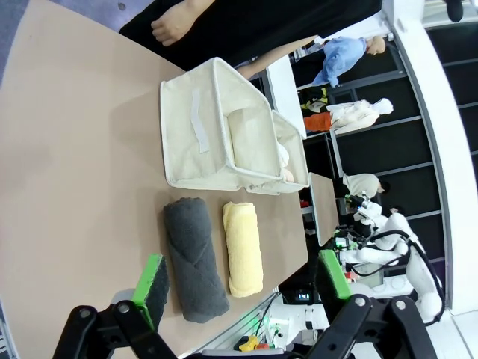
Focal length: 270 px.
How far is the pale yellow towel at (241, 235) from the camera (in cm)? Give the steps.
Actual size ≈ 20.9 cm
Endpoints: (239, 203), (247, 296)
Size in pixels = √((247 − 239)² + (296 − 203)²) = 93 px
Distance from the camera = focal length × actual size ÷ size in pixels = 270 × 20.9 ÷ 93 = 60.7 cm
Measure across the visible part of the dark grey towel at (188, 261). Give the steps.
Actual size ≈ 7.4 cm
Endpoints: (172, 265), (214, 255)
Size in pixels = √((214 − 172)² + (265 − 255)²) = 43 px
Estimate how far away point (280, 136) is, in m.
0.975
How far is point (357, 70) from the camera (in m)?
4.297
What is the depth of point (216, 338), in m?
0.737
